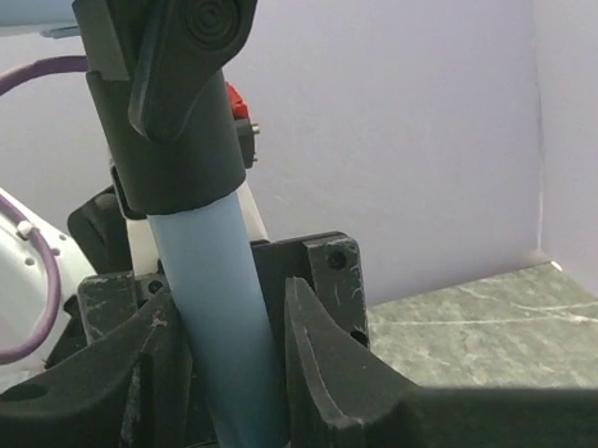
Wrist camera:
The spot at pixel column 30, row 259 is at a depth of 32.5 centimeters.
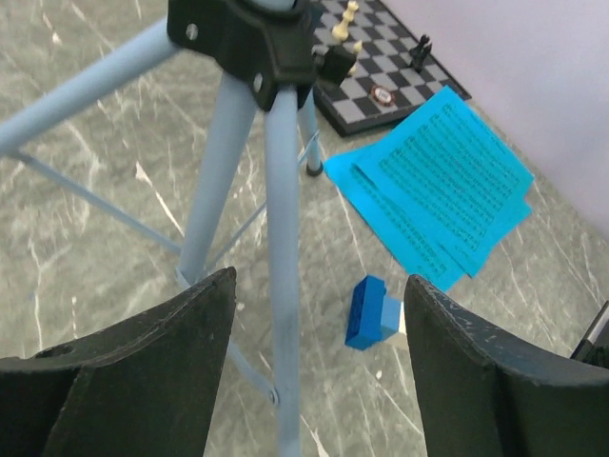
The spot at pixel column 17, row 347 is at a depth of 29.9 centimeters.
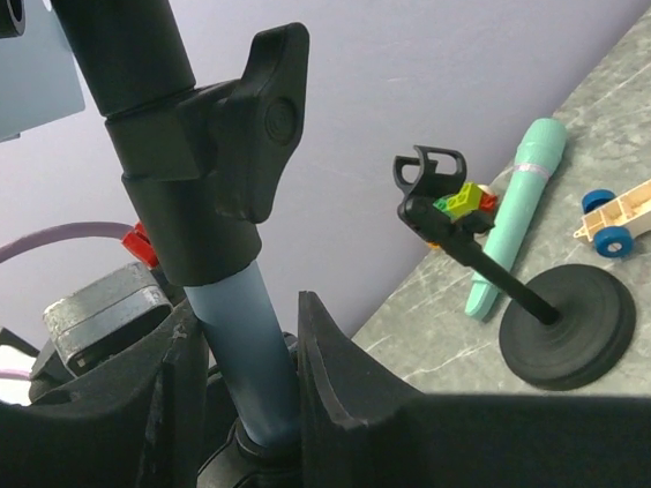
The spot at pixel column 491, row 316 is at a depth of 53.7 centimeters.
